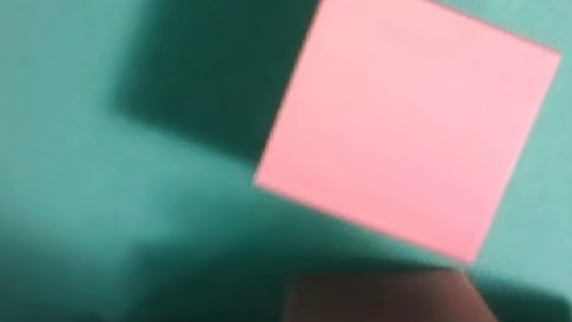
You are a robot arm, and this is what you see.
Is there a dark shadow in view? Yes, there is
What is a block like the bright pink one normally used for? Stacking or building
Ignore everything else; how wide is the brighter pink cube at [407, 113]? 30 millimetres wide.
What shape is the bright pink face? Square
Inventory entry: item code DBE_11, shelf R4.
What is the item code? The item code is DBE_11.
